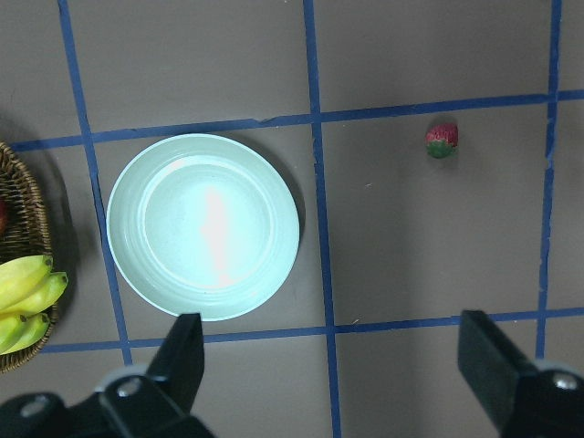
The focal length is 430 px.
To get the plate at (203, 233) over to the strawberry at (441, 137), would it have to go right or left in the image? Right
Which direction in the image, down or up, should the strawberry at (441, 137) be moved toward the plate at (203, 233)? Down
